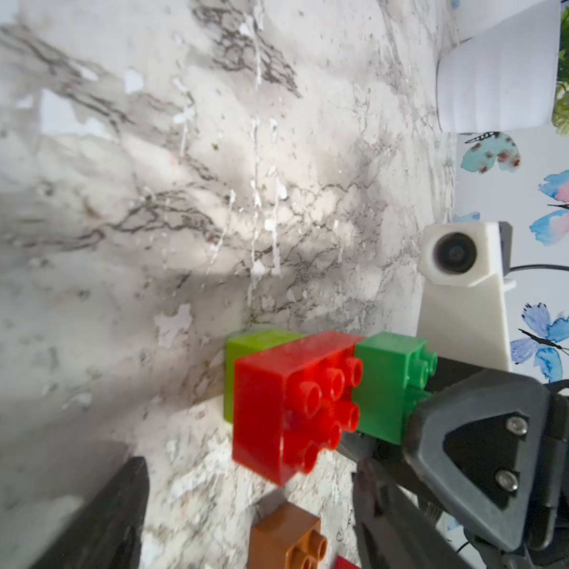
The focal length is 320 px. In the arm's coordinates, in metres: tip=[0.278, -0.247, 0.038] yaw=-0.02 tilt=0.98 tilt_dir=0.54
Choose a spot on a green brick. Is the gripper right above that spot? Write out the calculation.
Green brick: at (389, 385)
Where the gripper would land: (190, 444)
Error right in the picture ≈ 0.047 m
Error up in the picture ≈ 0.018 m
Picture right, in the arm's axes = (cos(yaw), sin(yaw)) = (cos(-0.02), sin(-0.02)) = (1.000, -0.020)
Picture up, in the arm's axes = (-sin(yaw), cos(yaw)) = (0.020, 1.000)
Move = error right × picture right + error up × picture up = 0.047 × (1.000, -0.020) + 0.018 × (0.020, 1.000) = (0.047, 0.017) m
Target = tip + move = (0.278, -0.247) + (0.047, 0.017) = (0.325, -0.230) m
Length of the move = √(0.047² + 0.017²) = 0.050 m
Lined up (within 0.02 m)? 0.050 ≥ 0.02, so no
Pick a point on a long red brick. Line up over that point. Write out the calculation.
Long red brick: at (285, 408)
Where the gripper would land: (190, 444)
Error right in the picture ≈ 0.003 m
Error up in the picture ≈ 0.020 m
Picture right, in the arm's axes = (cos(yaw), sin(yaw)) = (cos(-0.02), sin(-0.02)) = (1.000, -0.020)
Picture up, in the arm's axes = (-sin(yaw), cos(yaw)) = (0.020, 1.000)
Move = error right × picture right + error up × picture up = 0.003 × (1.000, -0.020) + 0.020 × (0.020, 1.000) = (0.003, 0.020) m
Target = tip + move = (0.278, -0.247) + (0.003, 0.020) = (0.281, -0.227) m
Length of the move = √(0.003² + 0.020²) = 0.02022 m
Lined up to begin with (within 0.02 m)? 0.02022 ≥ 0.02, so no
